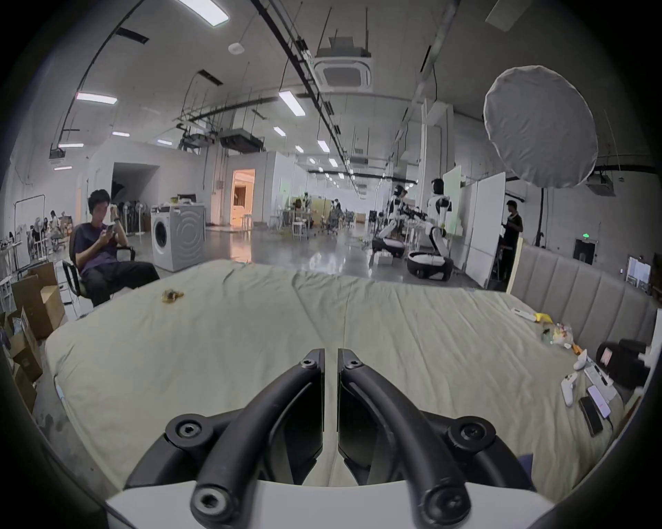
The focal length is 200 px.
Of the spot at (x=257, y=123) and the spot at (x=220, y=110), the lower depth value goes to the spot at (x=220, y=110).
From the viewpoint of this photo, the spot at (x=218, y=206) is 6.5 m away.
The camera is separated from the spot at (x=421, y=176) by 5.2 m.
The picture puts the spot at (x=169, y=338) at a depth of 0.4 m.
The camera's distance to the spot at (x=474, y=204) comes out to 2.8 m.
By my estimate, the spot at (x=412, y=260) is 2.8 m from the camera.
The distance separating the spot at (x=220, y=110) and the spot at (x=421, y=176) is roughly 6.2 m.
